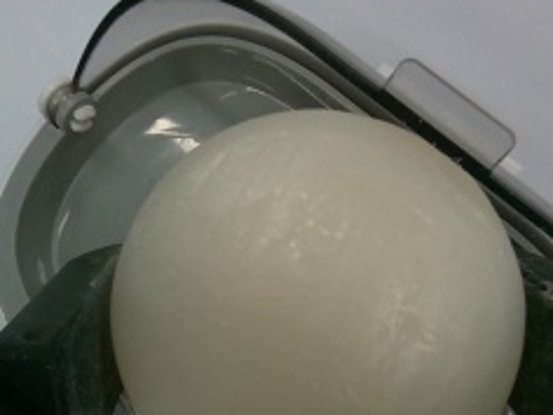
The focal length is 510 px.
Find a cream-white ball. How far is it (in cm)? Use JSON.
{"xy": [315, 315], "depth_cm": 7.1}
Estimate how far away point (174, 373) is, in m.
0.077
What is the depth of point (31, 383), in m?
0.066
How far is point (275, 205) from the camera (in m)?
0.074
